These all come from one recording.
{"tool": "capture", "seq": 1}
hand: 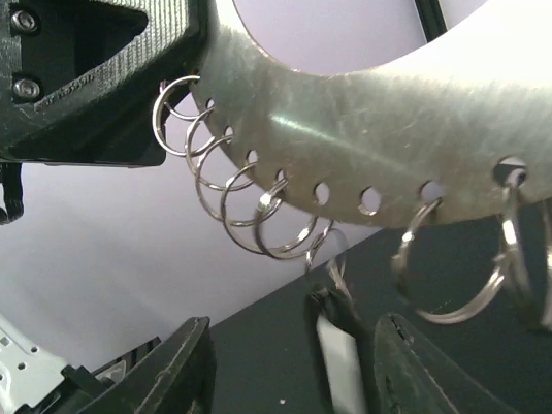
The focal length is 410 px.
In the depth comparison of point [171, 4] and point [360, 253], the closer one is point [171, 4].
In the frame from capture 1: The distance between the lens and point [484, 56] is 6.7 cm.
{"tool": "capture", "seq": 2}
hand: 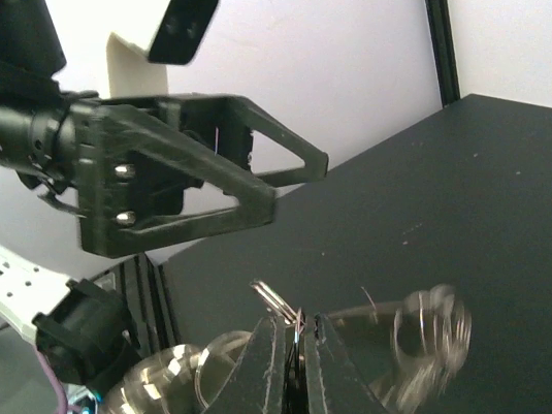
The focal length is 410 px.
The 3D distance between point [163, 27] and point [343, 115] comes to 66.2 cm.
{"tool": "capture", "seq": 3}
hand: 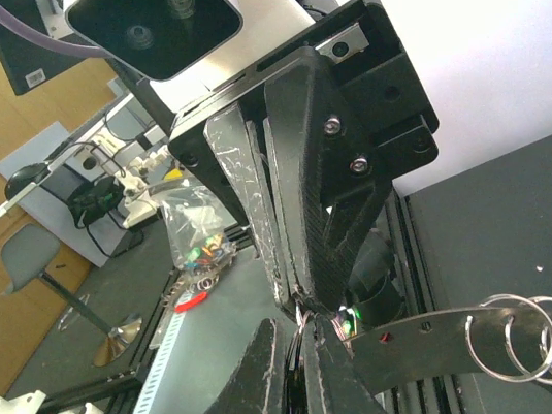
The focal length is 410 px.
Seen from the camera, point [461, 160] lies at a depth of 73.8 cm.
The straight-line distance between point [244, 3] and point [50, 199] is 384.7 cm.
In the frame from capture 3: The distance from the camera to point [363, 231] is 14.4 cm.
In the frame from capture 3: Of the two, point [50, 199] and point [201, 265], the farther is point [50, 199].
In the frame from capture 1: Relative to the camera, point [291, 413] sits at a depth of 44.8 cm.
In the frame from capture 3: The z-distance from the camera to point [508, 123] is 68.7 cm.
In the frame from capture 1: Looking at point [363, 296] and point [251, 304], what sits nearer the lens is point [363, 296].
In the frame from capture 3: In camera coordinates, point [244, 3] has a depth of 14.3 cm.
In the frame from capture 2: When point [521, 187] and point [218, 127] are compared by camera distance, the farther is point [521, 187].
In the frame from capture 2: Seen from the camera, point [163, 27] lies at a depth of 18.9 cm.
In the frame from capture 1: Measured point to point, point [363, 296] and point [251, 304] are 26.4 cm apart.
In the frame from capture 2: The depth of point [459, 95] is 87.1 cm.
